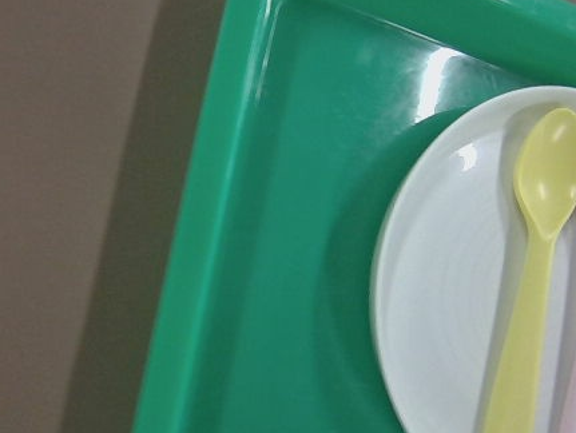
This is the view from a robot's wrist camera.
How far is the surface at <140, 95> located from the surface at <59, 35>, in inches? 1.4 in
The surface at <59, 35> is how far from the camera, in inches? 8.5 in
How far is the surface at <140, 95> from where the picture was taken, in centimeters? 22.7 cm
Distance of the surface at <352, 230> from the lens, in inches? 10.1 in
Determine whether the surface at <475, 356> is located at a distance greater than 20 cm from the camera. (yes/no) yes
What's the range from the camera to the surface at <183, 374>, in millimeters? 201 mm
